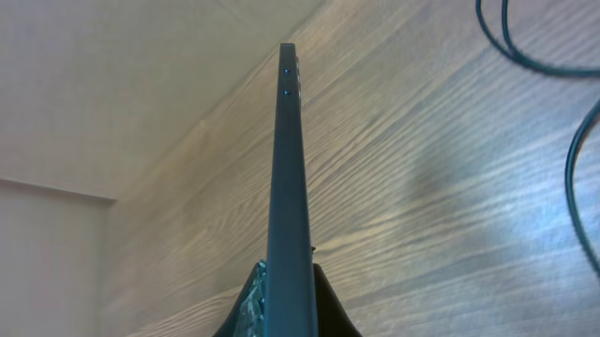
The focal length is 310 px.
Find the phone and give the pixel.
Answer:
(287, 178)

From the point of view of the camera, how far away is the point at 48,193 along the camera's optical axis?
82.5 centimetres

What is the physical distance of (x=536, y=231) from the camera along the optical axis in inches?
10.08

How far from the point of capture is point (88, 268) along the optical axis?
0.805 m

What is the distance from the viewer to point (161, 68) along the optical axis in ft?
1.815

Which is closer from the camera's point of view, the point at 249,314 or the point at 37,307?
the point at 249,314

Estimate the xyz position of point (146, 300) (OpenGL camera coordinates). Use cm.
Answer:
(-32.0, -28.3, -64.2)

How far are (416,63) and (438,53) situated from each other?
0.025 meters

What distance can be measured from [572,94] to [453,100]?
0.319 feet

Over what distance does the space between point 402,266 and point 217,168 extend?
395 mm

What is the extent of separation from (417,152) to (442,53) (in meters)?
0.120

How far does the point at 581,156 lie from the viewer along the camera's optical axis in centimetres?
25.0

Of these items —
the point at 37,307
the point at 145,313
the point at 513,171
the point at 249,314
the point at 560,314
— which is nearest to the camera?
the point at 249,314

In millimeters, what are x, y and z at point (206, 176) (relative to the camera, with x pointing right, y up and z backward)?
(-182, -19, -612)

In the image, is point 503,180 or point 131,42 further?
point 131,42

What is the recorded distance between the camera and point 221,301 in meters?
0.488

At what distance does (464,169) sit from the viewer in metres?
0.305

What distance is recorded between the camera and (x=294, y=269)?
72 millimetres
